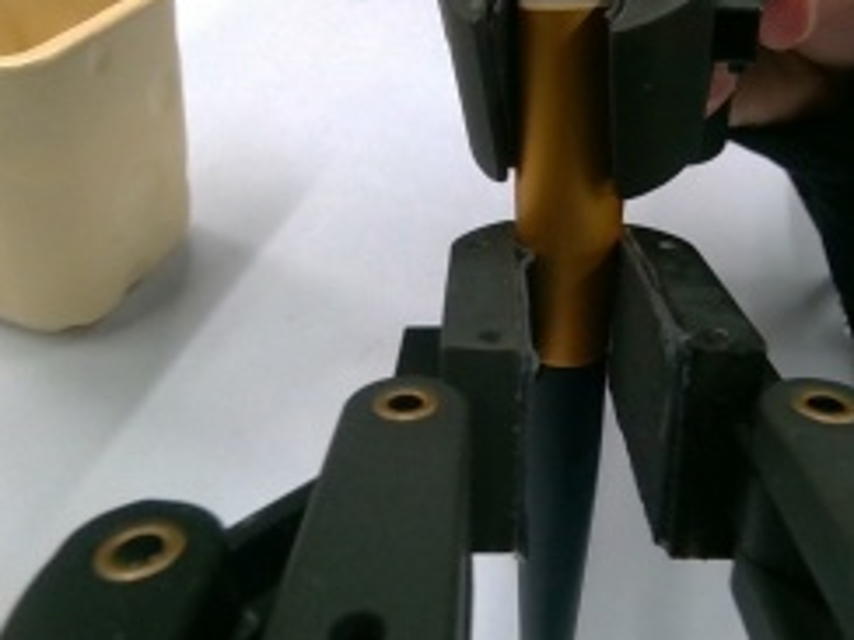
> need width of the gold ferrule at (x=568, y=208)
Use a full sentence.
The real-world width of the gold ferrule at (x=568, y=208) is close to 1.1 cm.
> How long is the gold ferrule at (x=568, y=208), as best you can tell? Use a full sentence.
The estimate for the length of the gold ferrule at (x=568, y=208) is 4.2 cm.
